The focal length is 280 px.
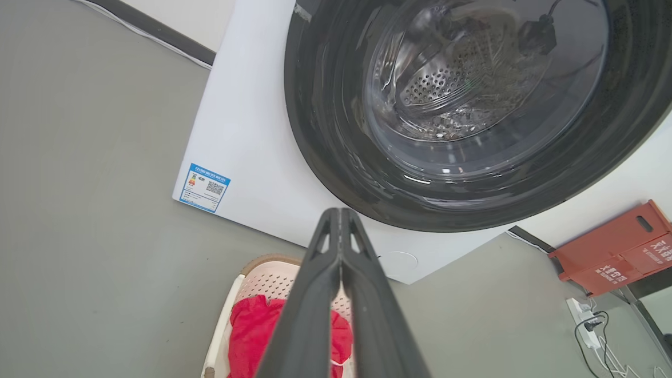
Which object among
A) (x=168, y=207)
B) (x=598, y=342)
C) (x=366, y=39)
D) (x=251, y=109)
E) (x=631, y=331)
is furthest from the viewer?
(x=631, y=331)

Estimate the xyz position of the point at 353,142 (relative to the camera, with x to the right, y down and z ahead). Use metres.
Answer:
(0.023, -0.064, 0.381)

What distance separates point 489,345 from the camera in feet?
2.462

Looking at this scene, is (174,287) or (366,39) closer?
(366,39)

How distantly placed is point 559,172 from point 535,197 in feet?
0.157

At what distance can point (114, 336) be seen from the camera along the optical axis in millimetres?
382

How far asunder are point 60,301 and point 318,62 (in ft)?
1.524

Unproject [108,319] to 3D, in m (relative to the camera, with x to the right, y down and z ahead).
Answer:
(-0.317, 0.182, 0.390)

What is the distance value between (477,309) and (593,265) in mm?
779

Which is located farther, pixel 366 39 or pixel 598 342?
pixel 598 342

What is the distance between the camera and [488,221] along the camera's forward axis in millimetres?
451

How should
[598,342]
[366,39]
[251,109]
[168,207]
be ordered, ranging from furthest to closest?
1. [598,342]
2. [168,207]
3. [251,109]
4. [366,39]

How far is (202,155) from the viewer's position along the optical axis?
43.6cm

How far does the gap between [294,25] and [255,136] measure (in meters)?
0.176

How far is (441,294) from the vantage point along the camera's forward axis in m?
0.773

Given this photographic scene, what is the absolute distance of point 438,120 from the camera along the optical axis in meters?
0.421

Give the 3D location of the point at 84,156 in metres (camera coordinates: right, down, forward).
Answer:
(-0.459, -0.059, 0.502)

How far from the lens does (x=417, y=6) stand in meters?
0.290

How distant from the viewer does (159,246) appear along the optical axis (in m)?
0.482

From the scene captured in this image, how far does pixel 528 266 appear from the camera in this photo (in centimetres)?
113.9

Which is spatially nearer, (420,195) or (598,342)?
(420,195)

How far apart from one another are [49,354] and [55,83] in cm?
52.4

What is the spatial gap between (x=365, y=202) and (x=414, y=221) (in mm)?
94
